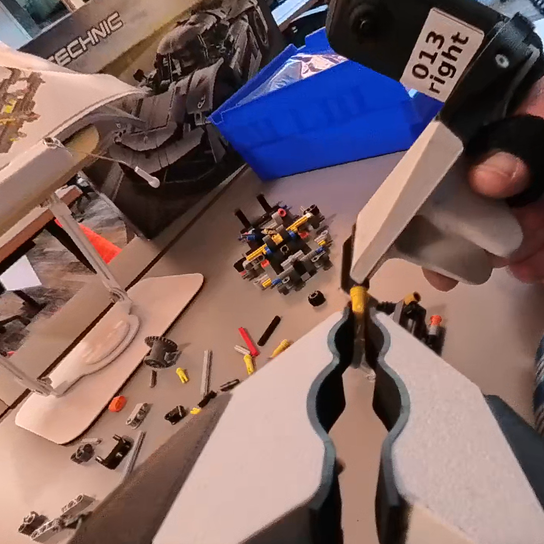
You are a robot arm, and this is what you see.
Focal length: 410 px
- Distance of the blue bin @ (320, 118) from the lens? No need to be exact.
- 51 cm
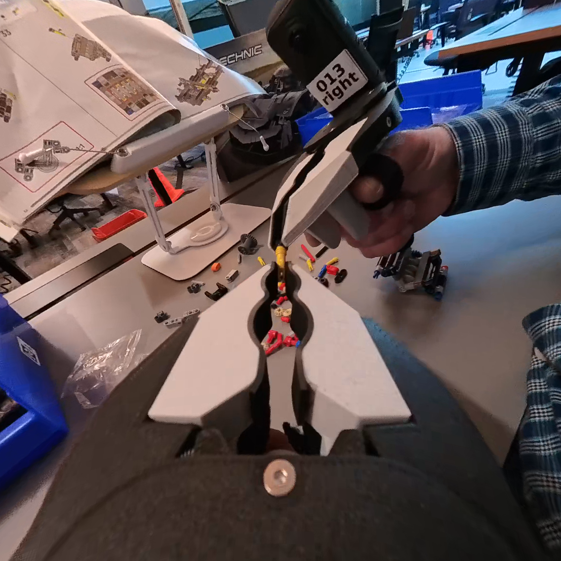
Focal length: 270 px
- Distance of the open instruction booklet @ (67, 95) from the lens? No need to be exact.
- 32 cm
